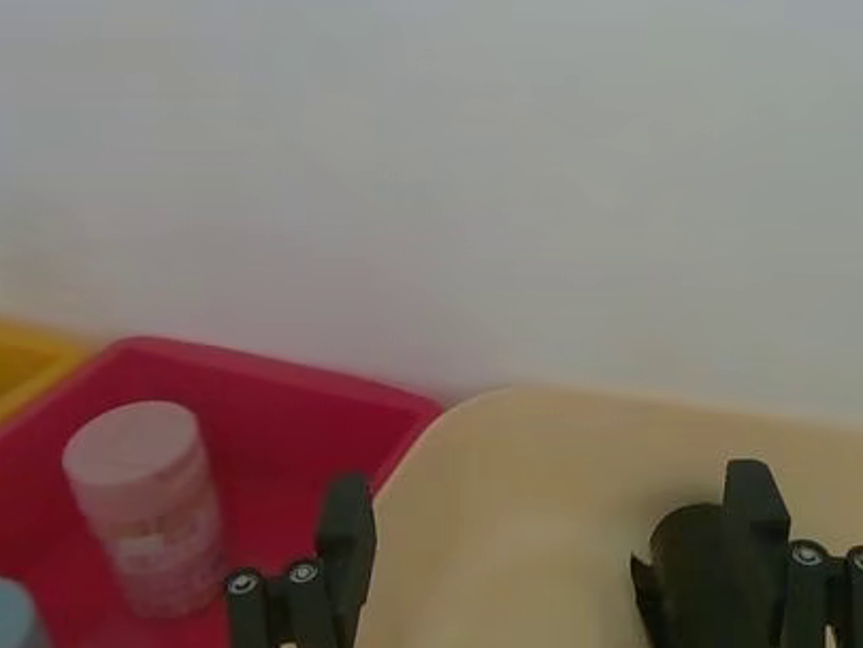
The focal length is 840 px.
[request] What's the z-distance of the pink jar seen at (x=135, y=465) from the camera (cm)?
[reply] 31.3 cm
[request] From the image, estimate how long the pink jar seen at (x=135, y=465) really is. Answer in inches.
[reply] 3.5 in
